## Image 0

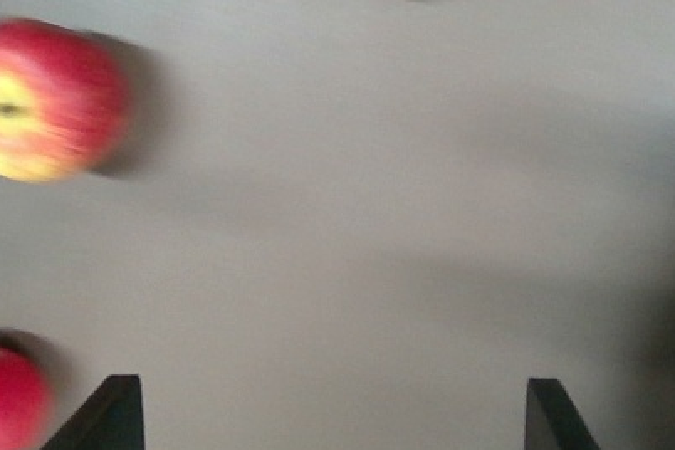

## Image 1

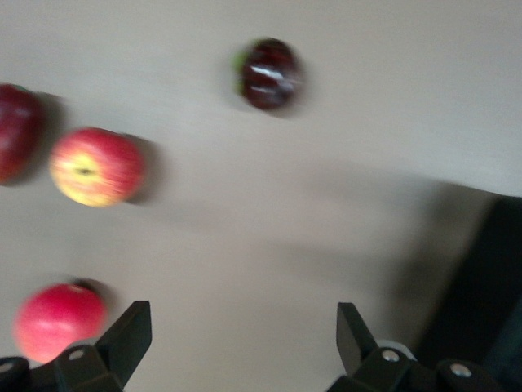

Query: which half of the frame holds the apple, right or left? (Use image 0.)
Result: left
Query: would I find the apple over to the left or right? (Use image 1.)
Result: left
